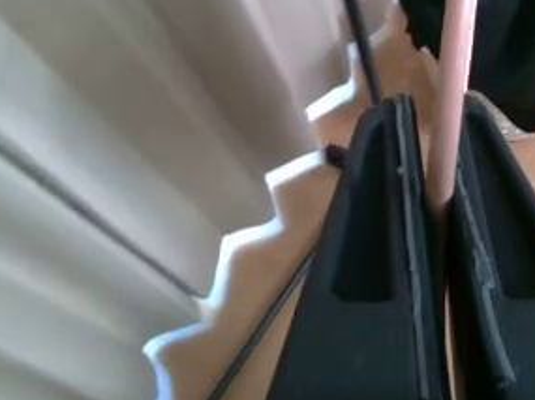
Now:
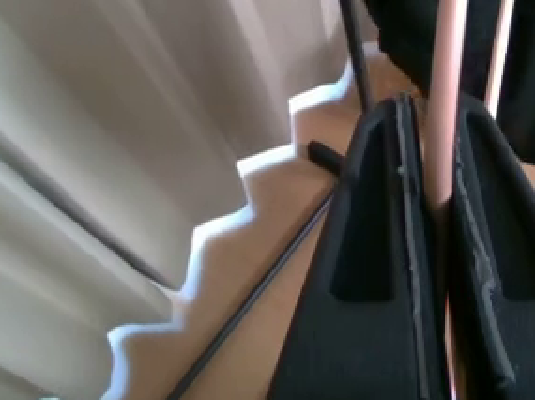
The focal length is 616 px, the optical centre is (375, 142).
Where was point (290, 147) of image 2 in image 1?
[315, 154]
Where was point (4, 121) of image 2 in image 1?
[30, 137]
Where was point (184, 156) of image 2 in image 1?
[205, 165]
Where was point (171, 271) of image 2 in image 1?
[198, 278]
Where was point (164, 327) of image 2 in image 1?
[197, 335]
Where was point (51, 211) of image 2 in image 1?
[80, 223]
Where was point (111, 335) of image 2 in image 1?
[148, 346]
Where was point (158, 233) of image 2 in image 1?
[185, 242]
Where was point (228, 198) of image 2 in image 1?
[255, 207]
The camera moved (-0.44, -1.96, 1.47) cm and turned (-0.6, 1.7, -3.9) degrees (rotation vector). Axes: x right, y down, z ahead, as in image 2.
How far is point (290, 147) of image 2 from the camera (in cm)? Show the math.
Match in image 1: (315, 154)
Lens distortion: small
Without the rotation = (315, 154) rotated by (0.6, -1.7, 3.9) degrees = (296, 143)
Shift in x = 296 - 290 = 6 px, too small to triangulate
Depth by eye ≈ 141.0 cm
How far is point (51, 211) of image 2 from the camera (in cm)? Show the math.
Match in image 1: (80, 223)
Lens distortion: small
Without the rotation = (80, 223) rotated by (0.6, -1.7, 3.9) degrees = (53, 196)
Shift in y = 196 - 211 = -15 px
Pixels from centre = 196 - 142 = 54 px
Depth = (focal length × move down - pixels from centre × move ahead) / shift = (616 × (-1.96) - 54 × 1.47) / (-15) = (-1207.36 - 79.38) / (-15) = -1286.74 / (-15) = 85.8 cm
